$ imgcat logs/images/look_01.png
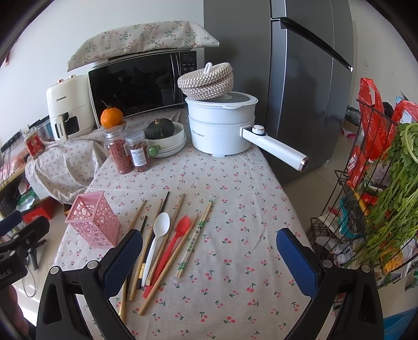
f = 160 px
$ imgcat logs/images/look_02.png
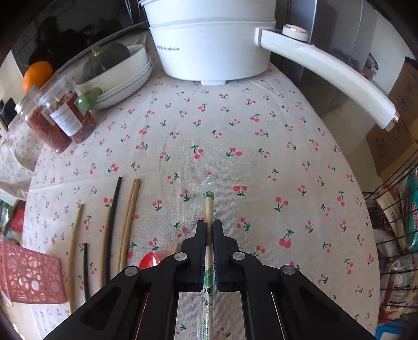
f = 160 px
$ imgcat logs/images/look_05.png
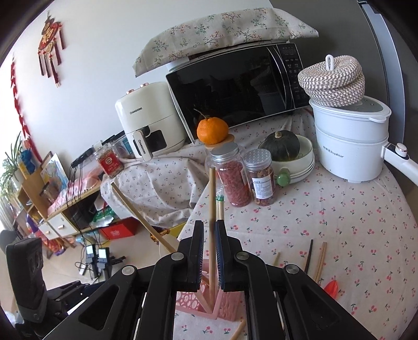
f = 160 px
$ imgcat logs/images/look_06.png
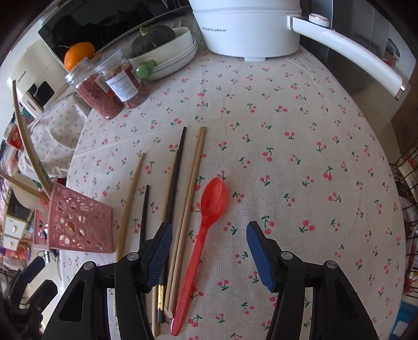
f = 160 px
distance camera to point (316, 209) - 13.6 cm
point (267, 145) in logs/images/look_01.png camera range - 39.2 cm
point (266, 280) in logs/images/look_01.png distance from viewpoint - 22.8 cm
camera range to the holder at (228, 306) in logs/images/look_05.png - 16.9 cm
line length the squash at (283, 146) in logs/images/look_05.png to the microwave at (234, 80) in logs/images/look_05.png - 25.3 cm
